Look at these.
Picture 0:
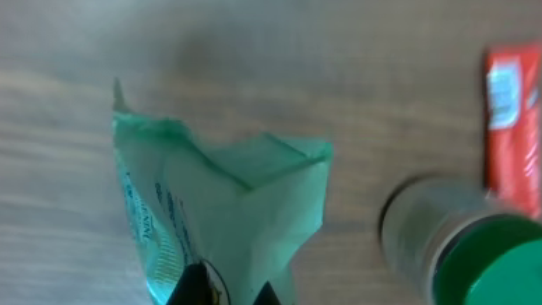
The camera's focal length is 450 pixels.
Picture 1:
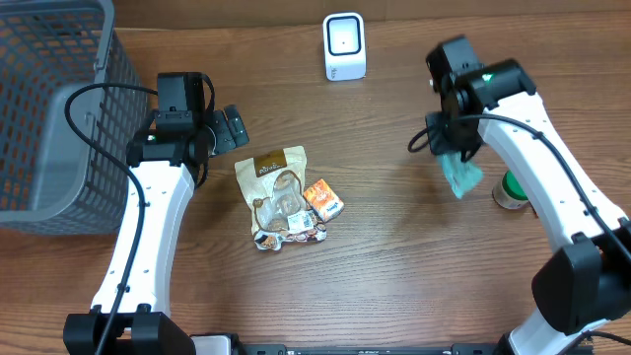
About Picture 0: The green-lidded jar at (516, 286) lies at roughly 19.4 centimeters from the camera.
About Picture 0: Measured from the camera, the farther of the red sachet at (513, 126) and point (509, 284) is the red sachet at (513, 126).
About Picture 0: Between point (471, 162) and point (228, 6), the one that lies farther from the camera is point (471, 162).
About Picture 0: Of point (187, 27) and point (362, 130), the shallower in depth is point (187, 27).
